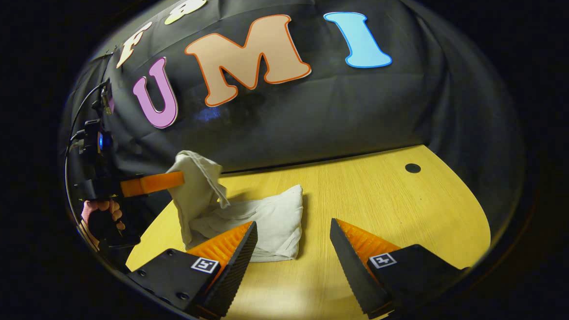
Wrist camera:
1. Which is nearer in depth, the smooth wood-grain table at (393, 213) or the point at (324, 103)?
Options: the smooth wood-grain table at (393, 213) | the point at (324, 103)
the smooth wood-grain table at (393, 213)
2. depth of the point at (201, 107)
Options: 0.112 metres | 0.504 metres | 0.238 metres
0.504 metres
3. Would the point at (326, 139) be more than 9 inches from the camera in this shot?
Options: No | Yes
Yes
